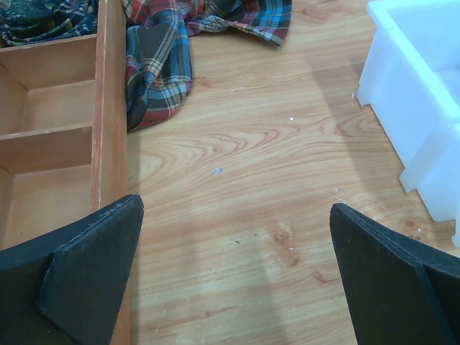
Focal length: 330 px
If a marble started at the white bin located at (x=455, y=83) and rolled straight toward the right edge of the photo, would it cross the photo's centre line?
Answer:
no
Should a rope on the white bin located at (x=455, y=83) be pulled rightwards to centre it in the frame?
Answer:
no
